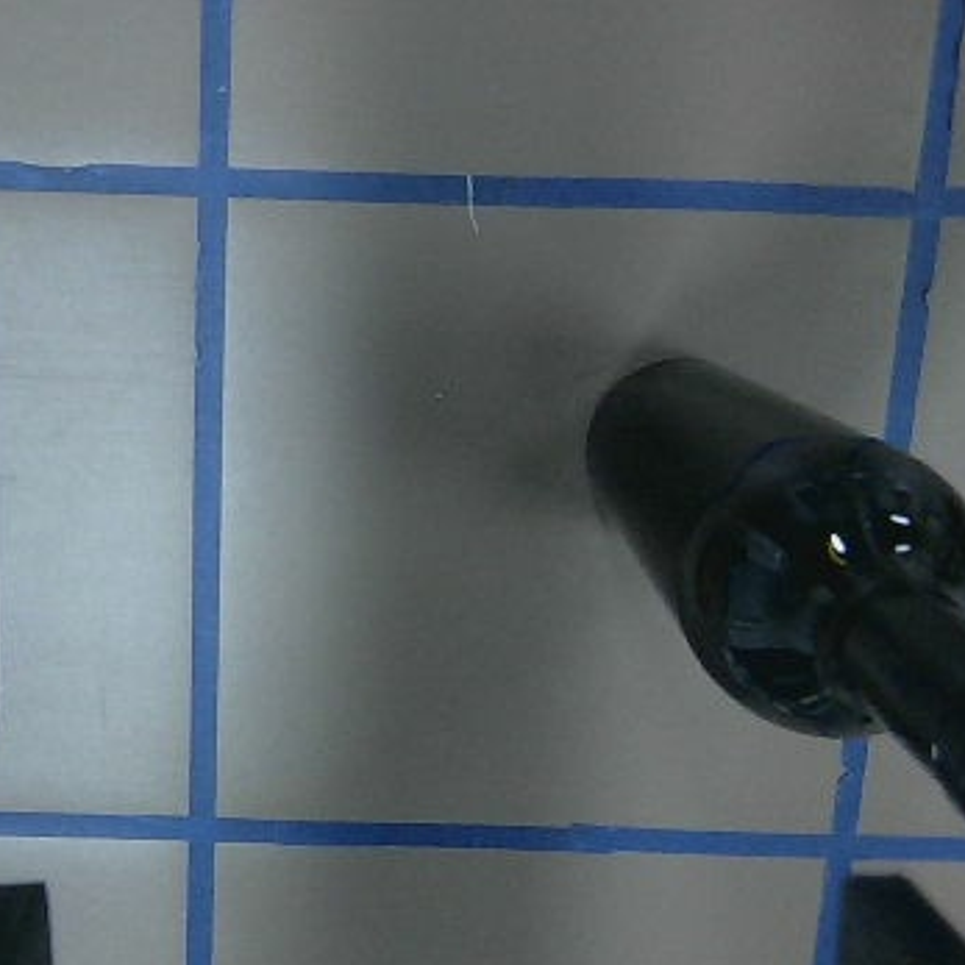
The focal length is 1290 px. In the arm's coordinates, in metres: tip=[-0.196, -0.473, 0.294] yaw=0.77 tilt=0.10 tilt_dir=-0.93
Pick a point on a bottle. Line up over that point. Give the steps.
Bottle: at (818, 565)
Going straight down, the gripper lands at: (382, 435)
Offset right in the picture ≈ 0.093 m
Offset up in the picture ≈ 0.004 m
Picture right, in the arm's axes = (cos(yaw), sin(yaw)) = (cos(0.77), sin(0.77)) = (0.718, 0.696)
Picture up, in the arm's axes = (-sin(yaw), cos(yaw)) = (-0.696, 0.718)
Move = offset right × picture right + offset up × picture up = 0.093 × (0.718, 0.696) + 0.004 × (-0.696, 0.718) = (0.064, 0.068) m
New position = tip + move = (-0.196, -0.473) + (0.064, 0.068) = (-0.132, -0.405) m
Distance to move = √(0.064² + 0.068²) = 0.093 m
Lined up before moving (within 0.02 m)? 0.093 ≥ 0.02, so no
